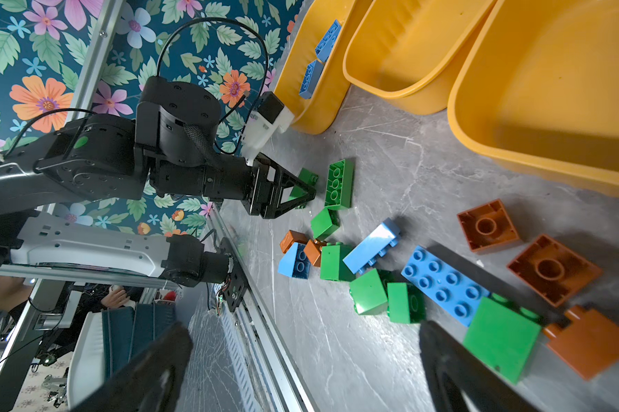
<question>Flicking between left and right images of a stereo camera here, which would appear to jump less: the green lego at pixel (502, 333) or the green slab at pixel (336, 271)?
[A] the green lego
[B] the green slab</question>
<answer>B</answer>
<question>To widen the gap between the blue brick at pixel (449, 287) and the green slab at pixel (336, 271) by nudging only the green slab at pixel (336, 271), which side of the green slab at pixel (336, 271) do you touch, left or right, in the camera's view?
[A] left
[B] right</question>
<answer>B</answer>
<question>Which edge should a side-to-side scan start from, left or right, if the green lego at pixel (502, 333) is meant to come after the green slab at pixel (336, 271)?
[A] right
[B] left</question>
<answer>B</answer>
